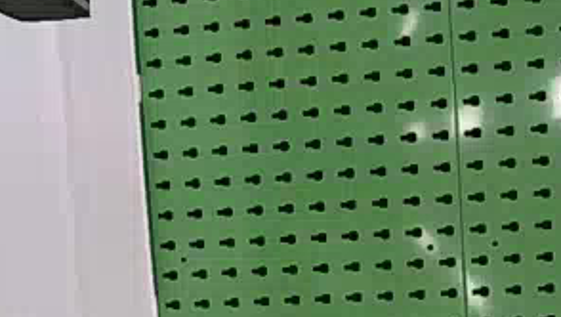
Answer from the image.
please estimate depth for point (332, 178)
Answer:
Somewhere near 67.9 cm.
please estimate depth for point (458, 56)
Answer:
Somewhere near 65.8 cm.
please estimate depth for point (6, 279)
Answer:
Somewhere near 37.9 cm.
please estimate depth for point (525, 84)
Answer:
Somewhere near 64.9 cm.
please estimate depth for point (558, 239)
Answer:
Somewhere near 64.6 cm.
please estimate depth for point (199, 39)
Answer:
Somewhere near 69.6 cm.
